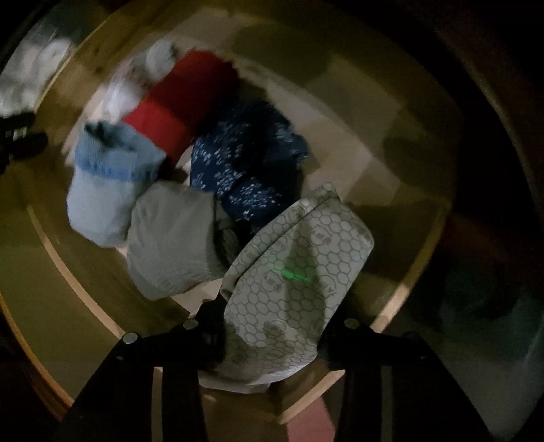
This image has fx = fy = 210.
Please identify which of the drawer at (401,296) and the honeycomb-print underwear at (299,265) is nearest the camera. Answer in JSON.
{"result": "honeycomb-print underwear"}
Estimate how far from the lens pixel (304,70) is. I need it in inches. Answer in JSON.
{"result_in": 6.7}
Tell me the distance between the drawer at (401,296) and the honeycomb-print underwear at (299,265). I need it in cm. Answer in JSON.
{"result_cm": 8.2}
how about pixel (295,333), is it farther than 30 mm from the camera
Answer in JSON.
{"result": true}
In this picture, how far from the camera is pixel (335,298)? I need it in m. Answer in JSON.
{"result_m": 0.082}
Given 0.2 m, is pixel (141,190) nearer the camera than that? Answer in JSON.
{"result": true}
